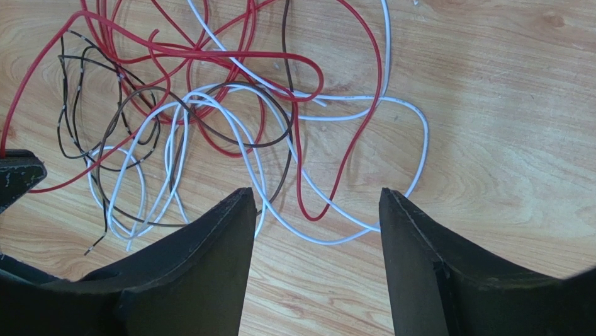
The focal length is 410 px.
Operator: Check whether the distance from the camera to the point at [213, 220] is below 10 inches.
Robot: yes
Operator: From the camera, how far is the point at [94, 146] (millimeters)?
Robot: Somewhere near 295 millimeters.
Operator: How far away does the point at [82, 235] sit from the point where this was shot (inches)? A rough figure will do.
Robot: 13 inches, roughly.
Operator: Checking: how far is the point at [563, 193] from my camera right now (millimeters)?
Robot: Somewhere near 197 millimeters.
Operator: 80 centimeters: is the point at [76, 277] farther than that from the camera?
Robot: no
